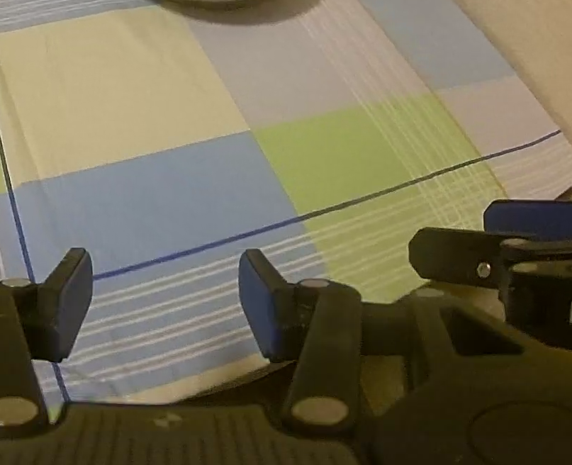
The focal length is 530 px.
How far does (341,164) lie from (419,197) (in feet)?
0.21

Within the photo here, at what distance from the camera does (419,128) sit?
0.42 meters

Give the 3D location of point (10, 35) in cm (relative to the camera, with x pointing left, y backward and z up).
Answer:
(21.8, -35.9, 15.4)

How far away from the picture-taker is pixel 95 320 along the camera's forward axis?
291mm

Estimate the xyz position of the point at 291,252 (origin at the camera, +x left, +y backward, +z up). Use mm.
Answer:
(-4, -342, -13)

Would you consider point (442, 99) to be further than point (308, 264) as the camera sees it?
Yes

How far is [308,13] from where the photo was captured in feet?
1.47

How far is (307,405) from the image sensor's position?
6.9 centimetres

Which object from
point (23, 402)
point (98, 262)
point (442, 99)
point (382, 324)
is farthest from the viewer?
point (442, 99)

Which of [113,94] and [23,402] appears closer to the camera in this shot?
[23,402]

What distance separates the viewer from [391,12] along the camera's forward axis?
1.572ft

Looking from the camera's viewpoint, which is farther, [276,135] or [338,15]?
[338,15]

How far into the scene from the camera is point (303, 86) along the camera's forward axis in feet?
1.33

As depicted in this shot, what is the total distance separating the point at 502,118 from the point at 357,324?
0.42m

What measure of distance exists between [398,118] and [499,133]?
0.10m

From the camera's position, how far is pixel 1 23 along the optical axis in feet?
1.19

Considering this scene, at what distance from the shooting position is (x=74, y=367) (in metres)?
0.28

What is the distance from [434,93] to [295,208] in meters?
0.18

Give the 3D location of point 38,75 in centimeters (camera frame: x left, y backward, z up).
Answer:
(18.3, -35.1, 11.5)

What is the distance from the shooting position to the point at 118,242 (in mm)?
316

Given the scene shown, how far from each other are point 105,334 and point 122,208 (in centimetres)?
8.4

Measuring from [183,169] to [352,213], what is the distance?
120 millimetres

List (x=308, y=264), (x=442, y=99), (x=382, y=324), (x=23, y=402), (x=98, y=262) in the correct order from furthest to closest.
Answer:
(x=442, y=99), (x=308, y=264), (x=98, y=262), (x=382, y=324), (x=23, y=402)
